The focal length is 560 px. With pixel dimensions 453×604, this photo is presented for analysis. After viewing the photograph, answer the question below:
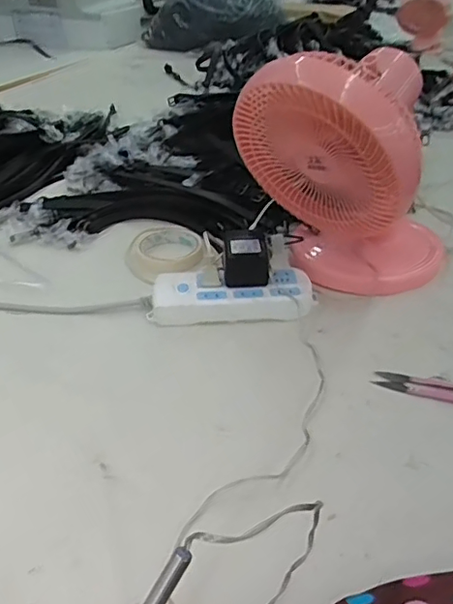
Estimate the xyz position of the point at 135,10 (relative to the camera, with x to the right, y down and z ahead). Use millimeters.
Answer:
(-322, -1025, 1964)

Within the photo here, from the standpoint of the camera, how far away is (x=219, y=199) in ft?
2.758

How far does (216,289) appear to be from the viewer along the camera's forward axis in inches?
25.38

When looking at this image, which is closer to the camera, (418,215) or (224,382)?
(224,382)

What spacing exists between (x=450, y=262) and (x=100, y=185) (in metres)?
0.563

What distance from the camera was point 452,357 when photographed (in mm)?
570

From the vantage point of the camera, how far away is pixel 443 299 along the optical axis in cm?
63.8

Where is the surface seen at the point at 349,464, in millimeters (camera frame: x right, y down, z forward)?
(103, 135, 464)

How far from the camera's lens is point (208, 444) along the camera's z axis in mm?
486

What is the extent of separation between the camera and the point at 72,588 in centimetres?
38.4

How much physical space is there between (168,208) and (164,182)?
2.34 inches

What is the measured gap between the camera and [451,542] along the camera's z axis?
40.2 cm

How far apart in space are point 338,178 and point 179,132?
444mm

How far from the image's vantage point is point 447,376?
1.778 ft

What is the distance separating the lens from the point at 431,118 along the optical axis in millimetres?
1195

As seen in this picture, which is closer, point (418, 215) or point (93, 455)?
point (93, 455)

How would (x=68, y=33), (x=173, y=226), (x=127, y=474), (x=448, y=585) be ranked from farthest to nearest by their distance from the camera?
1. (x=68, y=33)
2. (x=173, y=226)
3. (x=127, y=474)
4. (x=448, y=585)

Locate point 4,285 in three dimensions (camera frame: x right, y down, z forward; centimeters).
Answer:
(-28.5, -2.2, 71.3)

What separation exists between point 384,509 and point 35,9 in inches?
80.42

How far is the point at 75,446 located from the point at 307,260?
372 millimetres

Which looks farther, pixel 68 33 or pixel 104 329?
pixel 68 33

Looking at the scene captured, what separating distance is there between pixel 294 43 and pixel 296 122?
0.958m

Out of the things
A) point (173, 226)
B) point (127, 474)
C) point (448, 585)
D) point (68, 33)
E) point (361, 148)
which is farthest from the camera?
point (68, 33)
